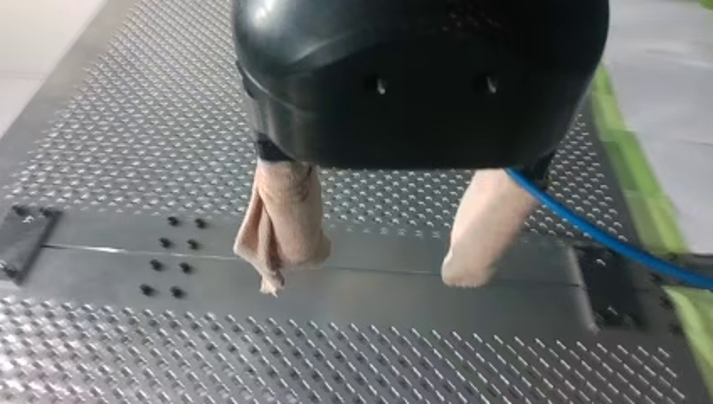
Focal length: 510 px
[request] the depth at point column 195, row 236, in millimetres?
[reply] Roughly 561 millimetres.
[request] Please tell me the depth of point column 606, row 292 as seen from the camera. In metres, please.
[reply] Roughly 0.530 metres.
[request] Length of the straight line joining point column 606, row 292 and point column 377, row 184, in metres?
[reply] Roughly 0.279 metres.
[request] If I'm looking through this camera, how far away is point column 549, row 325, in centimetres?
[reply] Roughly 50.6 centimetres.
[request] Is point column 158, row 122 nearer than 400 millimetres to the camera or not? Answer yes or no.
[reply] No.
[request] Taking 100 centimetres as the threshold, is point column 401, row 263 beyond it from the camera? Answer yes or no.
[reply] No.
